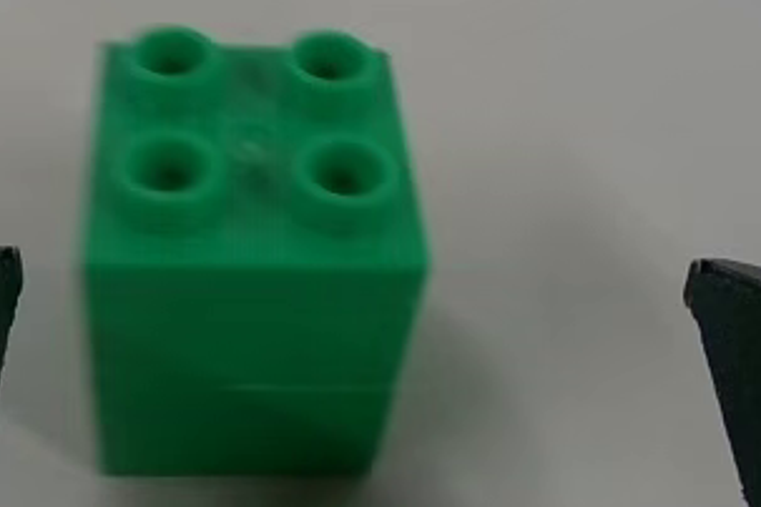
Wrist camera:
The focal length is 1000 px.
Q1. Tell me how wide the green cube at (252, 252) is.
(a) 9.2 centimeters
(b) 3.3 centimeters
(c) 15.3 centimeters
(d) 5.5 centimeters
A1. (b) 3.3 centimeters

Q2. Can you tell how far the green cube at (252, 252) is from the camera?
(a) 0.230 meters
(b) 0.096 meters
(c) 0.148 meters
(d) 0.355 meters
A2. (b) 0.096 meters

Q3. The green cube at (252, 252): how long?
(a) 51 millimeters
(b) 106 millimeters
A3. (a) 51 millimeters

